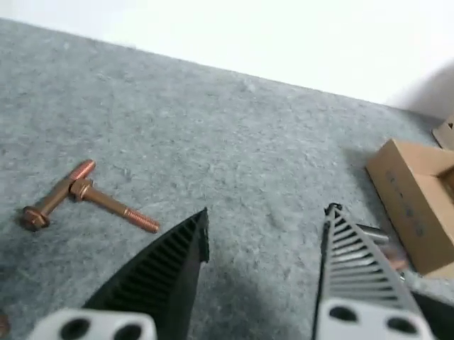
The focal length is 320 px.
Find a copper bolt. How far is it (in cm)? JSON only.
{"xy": [82, 189], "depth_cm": 25.1}
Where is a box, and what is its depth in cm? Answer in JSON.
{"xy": [412, 176], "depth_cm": 34.9}
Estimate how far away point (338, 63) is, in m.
0.48
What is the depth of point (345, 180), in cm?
38.8
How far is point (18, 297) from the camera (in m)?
0.20
